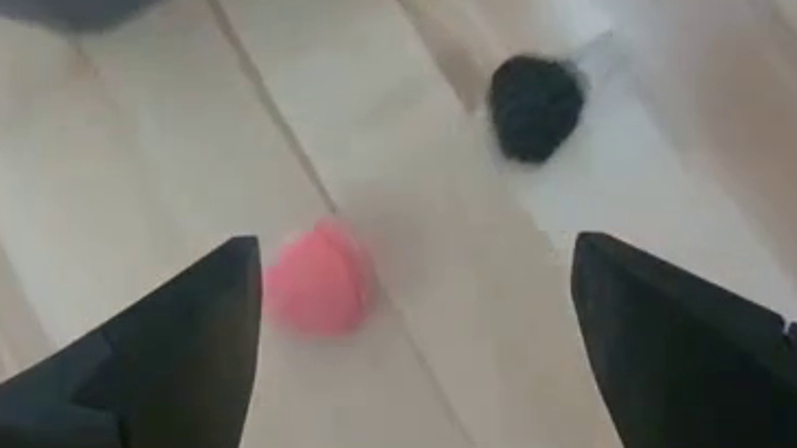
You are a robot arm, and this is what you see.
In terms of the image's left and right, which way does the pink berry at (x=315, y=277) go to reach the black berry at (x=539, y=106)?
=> Right.
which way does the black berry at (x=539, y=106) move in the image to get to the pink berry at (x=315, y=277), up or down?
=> Down.
